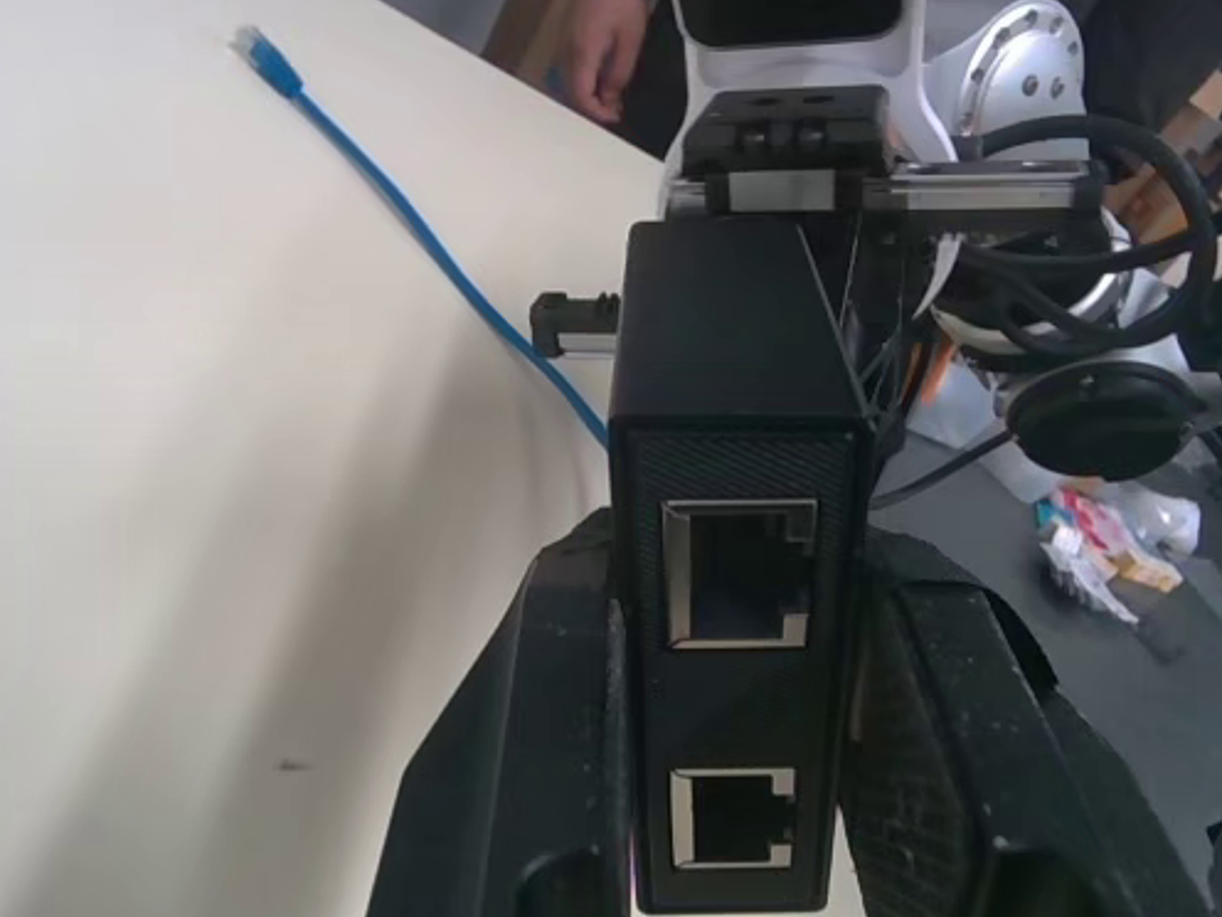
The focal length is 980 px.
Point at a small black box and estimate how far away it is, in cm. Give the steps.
Pixel: (740, 447)
Edge pixels: (617, 565), (853, 565)
Span in pixels = 853 − 617 = 236 px
Actual span ≈ 1.9 cm
Distance from the camera = focal length × actual span / span in pixels = 980 × 1.9 / 236 = 7.9 cm
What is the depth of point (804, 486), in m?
0.076
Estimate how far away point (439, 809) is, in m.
0.062
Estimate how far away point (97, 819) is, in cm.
17.4
